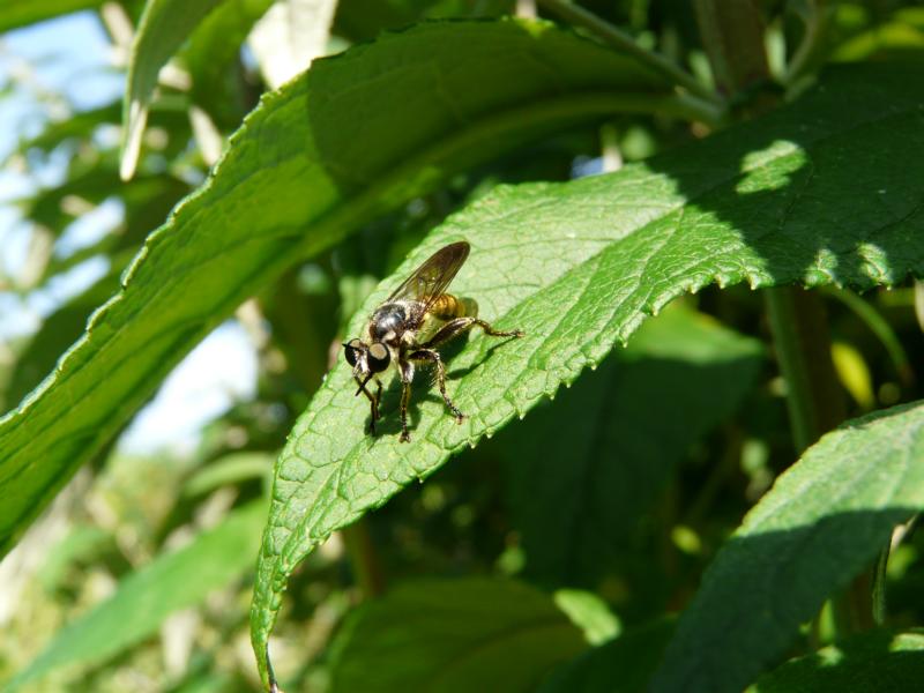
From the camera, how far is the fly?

Seen from the camera, the fly lies at a depth of 15.6 cm.

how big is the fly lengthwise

The actual length of the fly is close to 1.9 cm.

